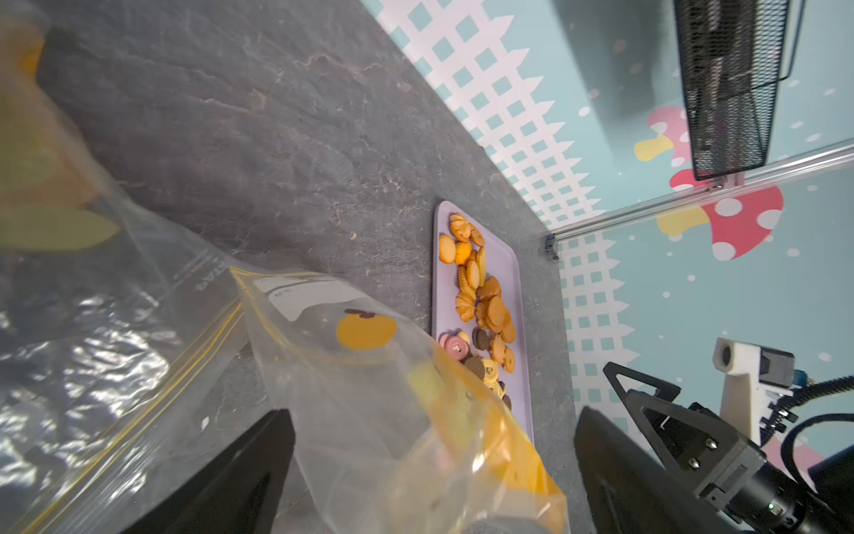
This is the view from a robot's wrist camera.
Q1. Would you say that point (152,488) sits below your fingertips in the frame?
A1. yes

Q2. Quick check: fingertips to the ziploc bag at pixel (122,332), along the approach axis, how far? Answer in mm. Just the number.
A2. 76

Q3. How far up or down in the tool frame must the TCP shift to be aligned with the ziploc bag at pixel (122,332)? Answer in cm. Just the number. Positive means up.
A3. -2.8

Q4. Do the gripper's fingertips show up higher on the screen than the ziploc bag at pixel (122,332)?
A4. no

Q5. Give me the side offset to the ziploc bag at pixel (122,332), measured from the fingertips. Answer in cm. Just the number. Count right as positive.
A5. -18.2

